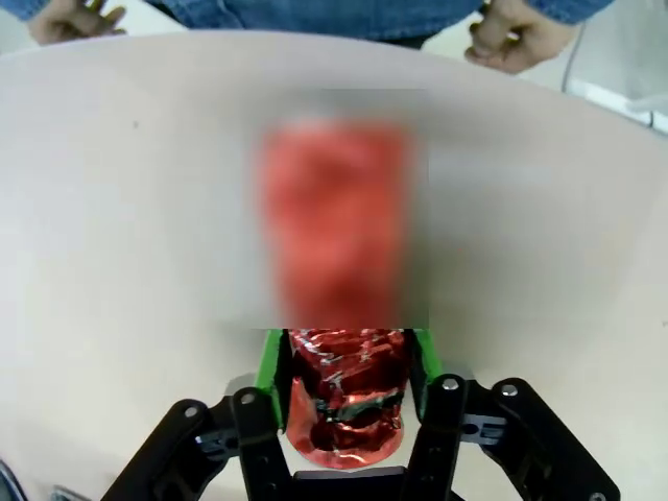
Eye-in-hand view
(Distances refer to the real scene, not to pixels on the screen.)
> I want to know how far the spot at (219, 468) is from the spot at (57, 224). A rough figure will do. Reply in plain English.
Just about 16 cm.
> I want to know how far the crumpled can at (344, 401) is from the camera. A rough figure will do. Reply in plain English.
12 cm or so.
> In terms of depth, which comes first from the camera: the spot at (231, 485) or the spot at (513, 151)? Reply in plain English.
The spot at (513, 151) sits closer.
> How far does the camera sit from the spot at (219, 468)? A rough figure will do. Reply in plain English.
Maybe 10 cm.
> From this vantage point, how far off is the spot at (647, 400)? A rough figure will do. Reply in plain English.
The spot at (647, 400) sits about 16 cm away.
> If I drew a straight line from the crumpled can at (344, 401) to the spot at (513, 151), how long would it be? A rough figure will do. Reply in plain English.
Best guess: 12 cm.
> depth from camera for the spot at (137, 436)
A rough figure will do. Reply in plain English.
The spot at (137, 436) sits about 19 cm away.
